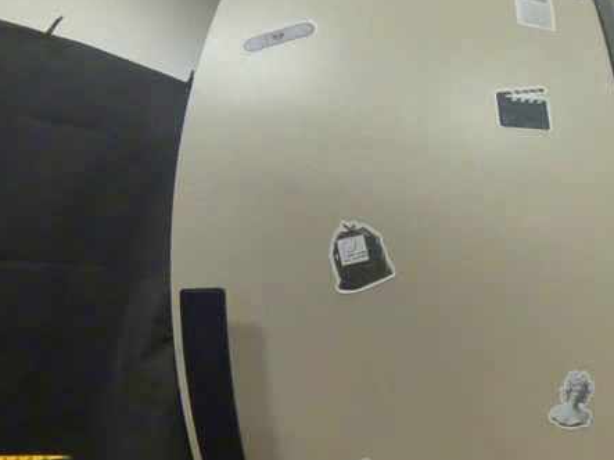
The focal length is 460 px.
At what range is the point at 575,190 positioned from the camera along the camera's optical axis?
0.284 metres

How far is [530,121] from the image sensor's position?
29.6 cm

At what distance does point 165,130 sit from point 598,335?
3.251ft

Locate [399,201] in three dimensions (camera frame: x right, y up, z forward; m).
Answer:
(0.058, 0.021, 0.280)

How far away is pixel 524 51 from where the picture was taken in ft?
1.023

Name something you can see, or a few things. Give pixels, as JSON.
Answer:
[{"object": "cabinet door", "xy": [405, 322]}]

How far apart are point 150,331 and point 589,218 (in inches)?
30.36

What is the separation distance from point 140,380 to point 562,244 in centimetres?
76.2

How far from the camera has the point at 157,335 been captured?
80.9 centimetres

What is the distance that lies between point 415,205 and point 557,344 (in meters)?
0.147

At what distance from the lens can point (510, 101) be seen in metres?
0.300

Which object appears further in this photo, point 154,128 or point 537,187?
point 154,128

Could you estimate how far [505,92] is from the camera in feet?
0.990

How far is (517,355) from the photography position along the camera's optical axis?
0.254 m

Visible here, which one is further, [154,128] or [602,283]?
[154,128]

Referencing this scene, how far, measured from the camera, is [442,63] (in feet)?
1.001

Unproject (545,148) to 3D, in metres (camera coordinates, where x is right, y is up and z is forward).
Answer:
(0.170, 0.075, 0.291)
